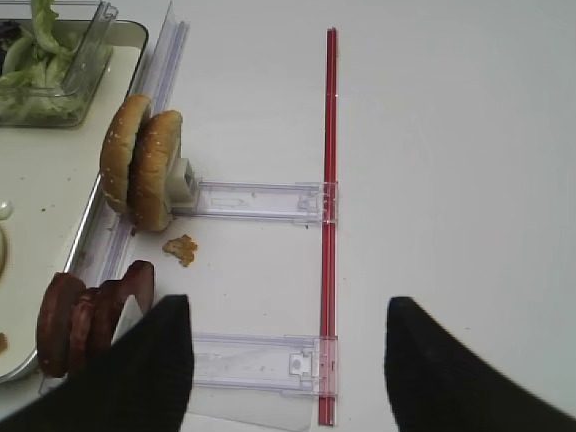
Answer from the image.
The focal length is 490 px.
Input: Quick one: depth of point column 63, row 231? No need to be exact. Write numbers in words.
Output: thirty-nine centimetres
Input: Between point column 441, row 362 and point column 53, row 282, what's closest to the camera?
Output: point column 441, row 362
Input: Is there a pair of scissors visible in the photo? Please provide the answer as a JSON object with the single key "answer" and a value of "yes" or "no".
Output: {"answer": "no"}
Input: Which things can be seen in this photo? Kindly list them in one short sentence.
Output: The photo shows bread buns, dark brown patties, green leaves in a clear container, a tray, clear plastic pieces, a red rod, a small brown crumb and black gripper fingers on a white surface.
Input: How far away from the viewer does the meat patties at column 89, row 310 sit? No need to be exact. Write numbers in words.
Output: twenty-nine centimetres
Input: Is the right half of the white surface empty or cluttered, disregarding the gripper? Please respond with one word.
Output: Empty
